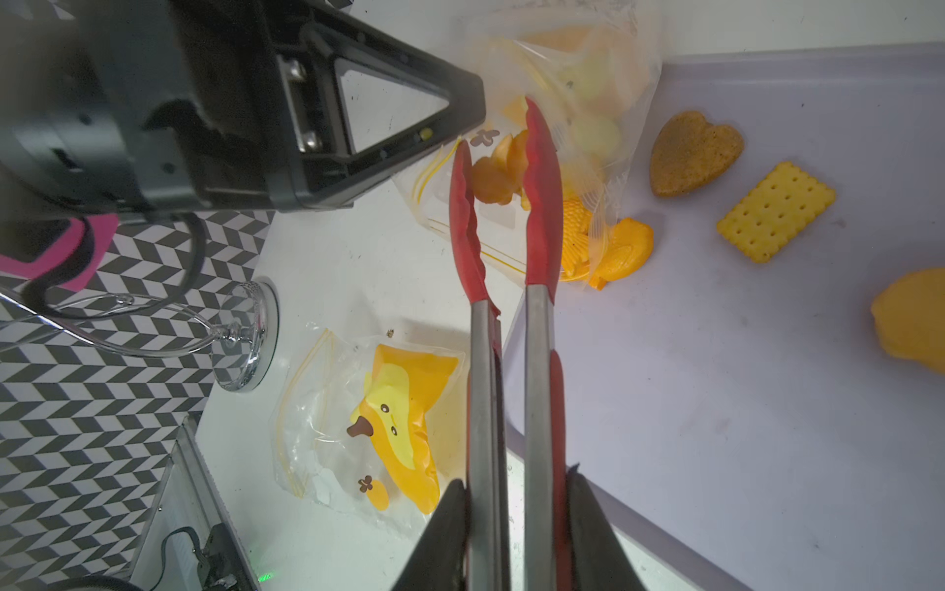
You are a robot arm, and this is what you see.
Which image direction, left or right, takes a centred tool toward the yellow cracker? Answer: right
Should a planner that only sees the left half of the picture be able to grasp the tray at 767,409? Answer: no
Were the tray at 767,409 exchanged with an item placed at the very middle of the picture, in which direction, right or left, would the item be carried? Answer: right
Which side of centre, left or right, is the only one the brown heart-shaped cookie is absent from? Answer: left
